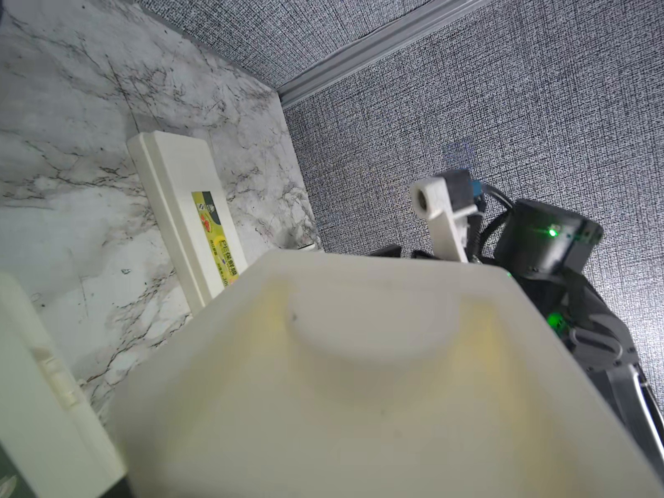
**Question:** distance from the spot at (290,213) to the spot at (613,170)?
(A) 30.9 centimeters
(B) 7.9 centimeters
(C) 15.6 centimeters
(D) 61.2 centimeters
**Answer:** D

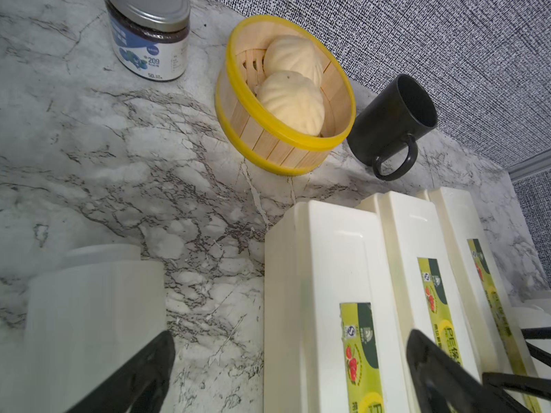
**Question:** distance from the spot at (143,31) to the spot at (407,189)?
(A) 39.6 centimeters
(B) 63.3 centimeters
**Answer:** A

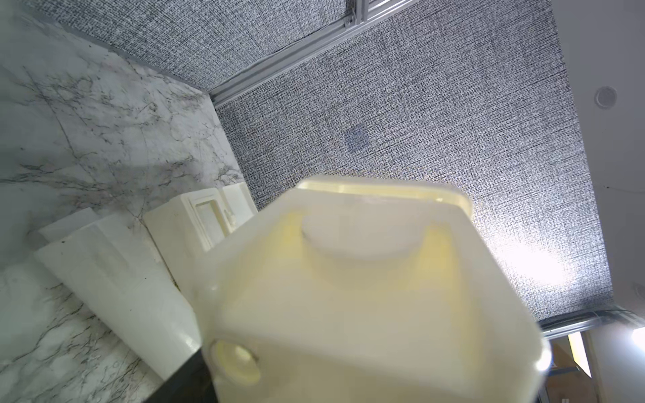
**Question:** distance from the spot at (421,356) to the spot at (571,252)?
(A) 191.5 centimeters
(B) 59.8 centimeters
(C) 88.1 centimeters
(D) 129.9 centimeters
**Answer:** C

